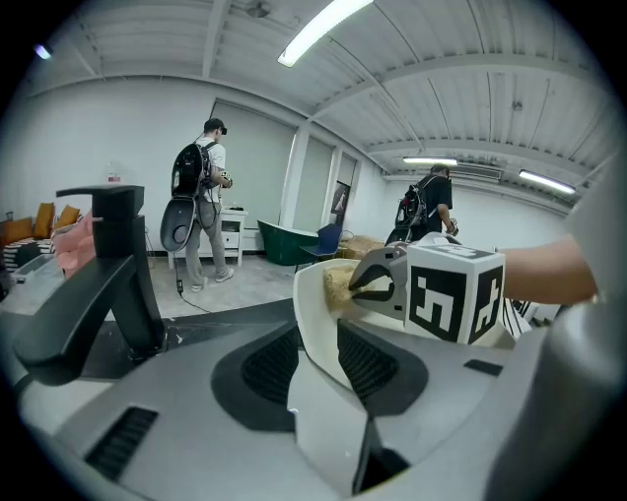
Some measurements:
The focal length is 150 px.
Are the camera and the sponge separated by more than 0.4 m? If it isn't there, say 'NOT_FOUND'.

No.

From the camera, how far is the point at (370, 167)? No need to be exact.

3.7 m.

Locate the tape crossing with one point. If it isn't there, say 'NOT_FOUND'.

NOT_FOUND

